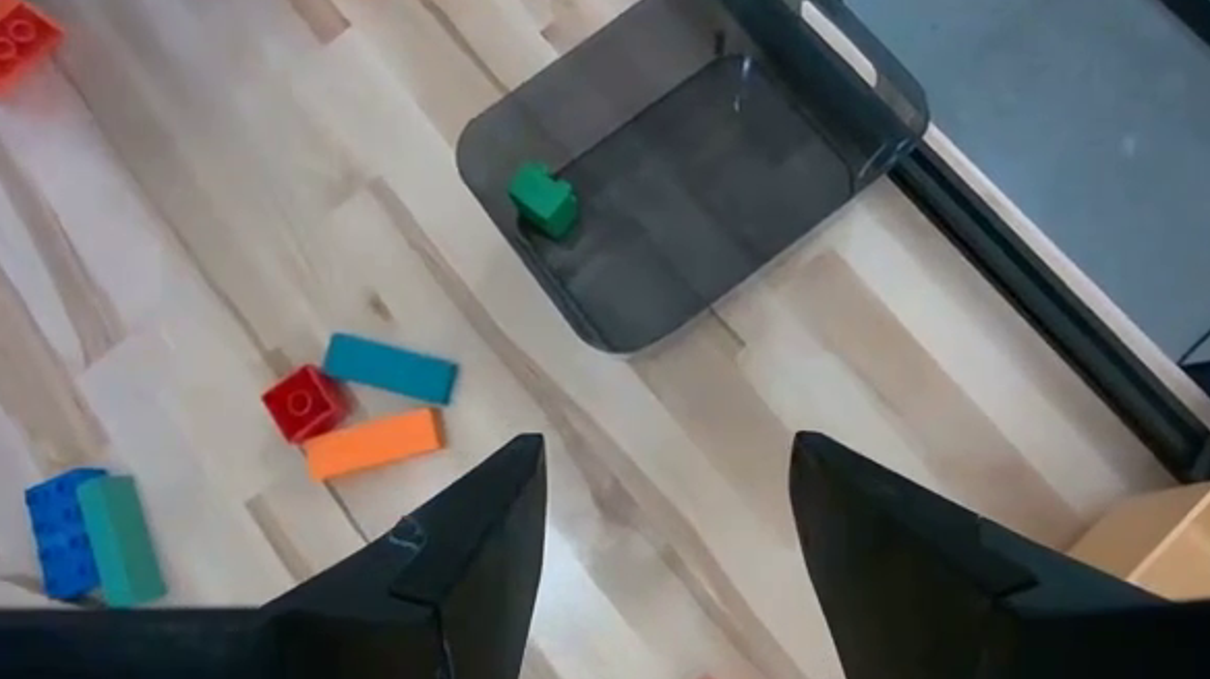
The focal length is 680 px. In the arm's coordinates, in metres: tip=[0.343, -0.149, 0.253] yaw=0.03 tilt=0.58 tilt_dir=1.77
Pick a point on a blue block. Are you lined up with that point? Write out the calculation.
Blue block: pixel (363, 361)
Spot straight below the gripper: (694, 490)
Gap right in the picture ~ -0.182 m
Gap up in the picture ~ 0.069 m
Picture right, in the arm's axes = (cos(yaw), sin(yaw)) = (cos(0.03), sin(0.03)) = (1.000, 0.030)
Picture up, in the arm's axes = (-sin(yaw), cos(yaw)) = (-0.030, 1.000)
Move = gap right * picture right + gap up * picture up = -0.182 * (1.000, 0.030) + 0.069 * (-0.030, 1.000) = (-0.184, 0.064) m
Target = tip + move = (0.343, -0.149) + (-0.184, 0.064) = (0.159, -0.085) m
Distance to move = sqrt((-0.184)**2 + 0.064**2) = 0.195 m
Lined up (within 0.02 m)? 0.195 >= 0.02, so no
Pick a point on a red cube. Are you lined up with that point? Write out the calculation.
Red cube: pixel (307, 402)
Spot straight below the gripper: (694, 490)
Gap right in the picture ~ -0.208 m
Gap up in the picture ~ 0.045 m
Picture right, in the arm's axes = (cos(yaw), sin(yaw)) = (cos(0.03), sin(0.03)) = (1.000, 0.030)
Picture up, in the arm's axes = (-sin(yaw), cos(yaw)) = (-0.030, 1.000)
Move = gap right * picture right + gap up * picture up = -0.208 * (1.000, 0.030) + 0.045 * (-0.030, 1.000) = (-0.209, 0.039) m
Target = tip + move = (0.343, -0.149) + (-0.209, 0.039) = (0.134, -0.110) m
Distance to move = sqrt((-0.209)**2 + 0.039**2) = 0.213 m
Lined up (within 0.02 m)? 0.213 >= 0.02, so no
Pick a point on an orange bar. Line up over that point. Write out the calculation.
Orange bar: pixel (371, 444)
Spot straight below the gripper: (694, 490)
Gap right in the picture ~ -0.173 m
Gap up in the picture ~ 0.024 m
Picture right, in the arm's axes = (cos(yaw), sin(yaw)) = (cos(0.03), sin(0.03)) = (1.000, 0.030)
Picture up, in the arm's axes = (-sin(yaw), cos(yaw)) = (-0.030, 1.000)
Move = gap right * picture right + gap up * picture up = -0.173 * (1.000, 0.030) + 0.024 * (-0.030, 1.000) = (-0.174, 0.019) m
Target = tip + move = (0.343, -0.149) + (-0.174, 0.019) = (0.169, -0.130) m
Distance to move = sqrt((-0.174)**2 + 0.019**2) = 0.175 m
Lined up already (within 0.02 m)? 0.175 >= 0.02, so no
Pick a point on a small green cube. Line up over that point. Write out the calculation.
Small green cube: pixel (543, 195)
Spot straight below the gripper: (694, 490)
Gap right in the picture ~ -0.076 m
Gap up in the picture ~ 0.153 m
Picture right, in the arm's axes = (cos(yaw), sin(yaw)) = (cos(0.03), sin(0.03)) = (1.000, 0.030)
Picture up, in the arm's axes = (-sin(yaw), cos(yaw)) = (-0.030, 1.000)
Move = gap right * picture right + gap up * picture up = -0.076 * (1.000, 0.030) + 0.153 * (-0.030, 1.000) = (-0.081, 0.151) m
Target = tip + move = (0.343, -0.149) + (-0.081, 0.151) = (0.262, 0.002) m
Distance to move = sqrt((-0.081)**2 + 0.151**2) = 0.171 m
Lined up already (within 0.02 m)? 0.171 >= 0.02, so no
